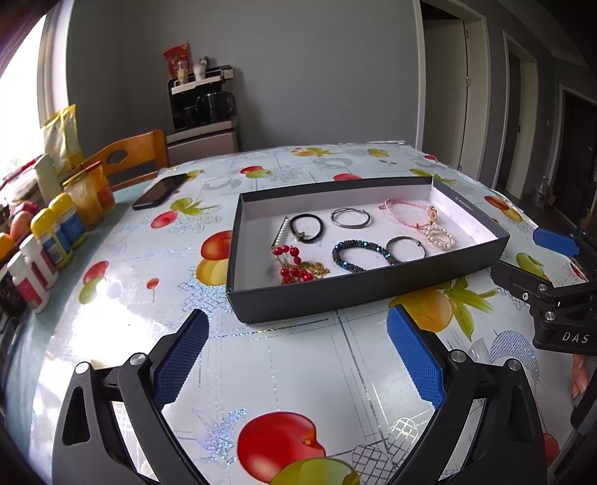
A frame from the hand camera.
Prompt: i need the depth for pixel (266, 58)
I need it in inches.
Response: 40.2

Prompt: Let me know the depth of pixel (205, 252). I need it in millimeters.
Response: 259

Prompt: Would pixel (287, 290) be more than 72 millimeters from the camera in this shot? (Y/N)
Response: Y

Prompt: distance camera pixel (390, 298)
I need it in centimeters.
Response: 18.8

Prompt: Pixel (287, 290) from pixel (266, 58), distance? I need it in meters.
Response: 1.455

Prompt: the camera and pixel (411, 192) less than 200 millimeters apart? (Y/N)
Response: N

